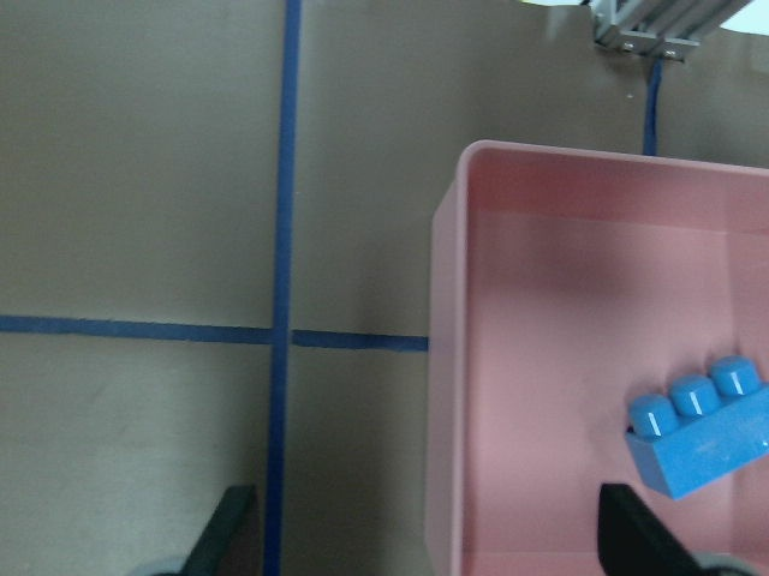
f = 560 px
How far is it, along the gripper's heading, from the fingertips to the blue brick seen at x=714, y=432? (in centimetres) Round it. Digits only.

18

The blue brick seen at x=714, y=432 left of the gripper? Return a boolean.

False

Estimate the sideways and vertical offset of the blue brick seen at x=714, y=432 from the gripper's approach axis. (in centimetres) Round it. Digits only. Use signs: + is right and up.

[19, -5]

